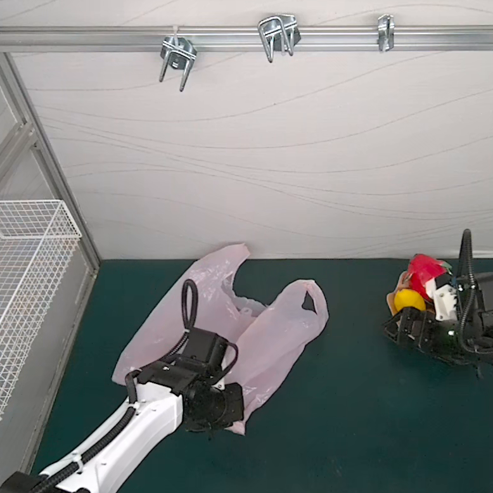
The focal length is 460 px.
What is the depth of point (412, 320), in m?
0.773
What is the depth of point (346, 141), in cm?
101.0
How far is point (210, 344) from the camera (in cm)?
70.1
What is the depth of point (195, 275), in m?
1.050
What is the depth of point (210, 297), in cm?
108.1
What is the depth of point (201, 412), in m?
0.648
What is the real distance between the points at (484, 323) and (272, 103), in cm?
60.9
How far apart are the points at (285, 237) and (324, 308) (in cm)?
25.0
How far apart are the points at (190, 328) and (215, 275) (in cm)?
38.5
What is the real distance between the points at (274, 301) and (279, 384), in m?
0.191
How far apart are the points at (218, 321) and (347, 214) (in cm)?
41.9
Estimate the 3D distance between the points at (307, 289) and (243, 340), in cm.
20.9
